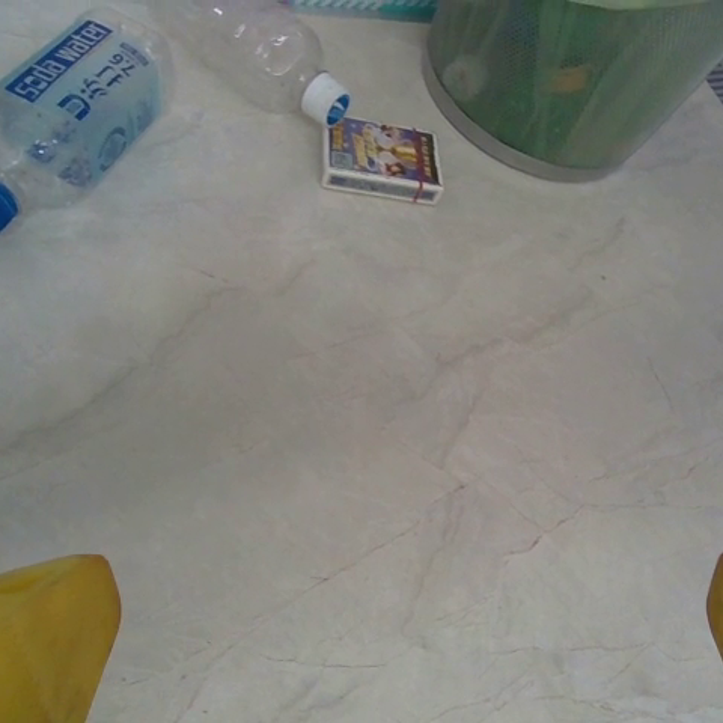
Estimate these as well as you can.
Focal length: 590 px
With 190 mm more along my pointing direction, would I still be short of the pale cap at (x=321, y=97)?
Yes.
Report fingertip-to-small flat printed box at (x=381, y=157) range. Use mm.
382 mm.
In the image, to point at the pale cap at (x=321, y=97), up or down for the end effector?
Up.
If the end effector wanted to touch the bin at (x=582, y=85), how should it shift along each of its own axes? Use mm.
Right 125 mm, then up 67 mm, then forward 394 mm.
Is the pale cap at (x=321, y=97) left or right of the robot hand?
Left.
